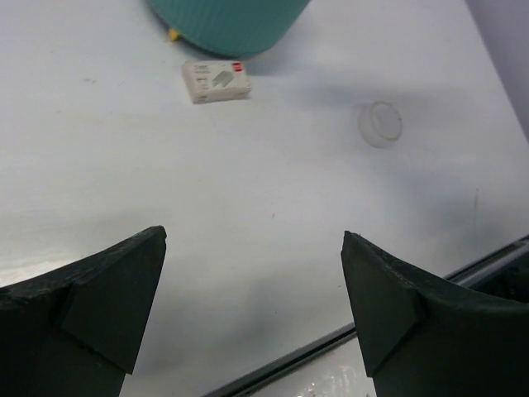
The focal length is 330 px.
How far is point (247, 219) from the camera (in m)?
0.268
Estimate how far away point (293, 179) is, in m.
0.300
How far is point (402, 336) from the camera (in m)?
0.083
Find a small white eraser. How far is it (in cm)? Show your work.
Position in the image: (212, 80)
Opposite edges: (185, 82), (249, 80)
Apparent size = √((249 - 185)² + (82 - 80)²) = 64 px
Actual size ≈ 5.6 cm
Distance = focal length · actual size / apparent size = 330 · 5.6 / 64 = 28.9 cm
